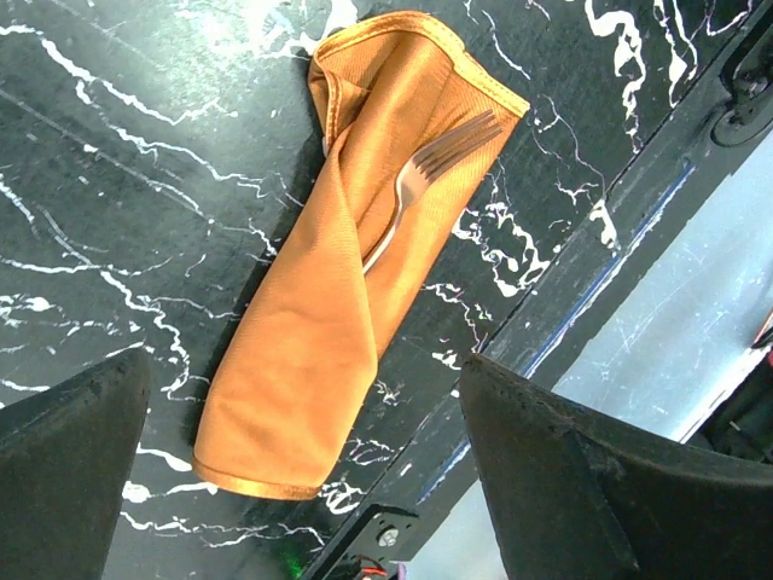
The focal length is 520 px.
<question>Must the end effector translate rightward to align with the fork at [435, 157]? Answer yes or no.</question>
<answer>Yes.</answer>
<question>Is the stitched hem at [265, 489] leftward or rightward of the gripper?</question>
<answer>Left.</answer>
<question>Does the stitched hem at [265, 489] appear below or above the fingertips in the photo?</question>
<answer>Below.</answer>
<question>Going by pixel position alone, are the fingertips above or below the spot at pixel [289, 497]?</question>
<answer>Above.</answer>
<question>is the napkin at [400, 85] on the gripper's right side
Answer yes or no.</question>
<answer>Yes.</answer>
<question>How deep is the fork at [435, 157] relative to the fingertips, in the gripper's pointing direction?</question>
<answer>14.1 centimetres.</answer>
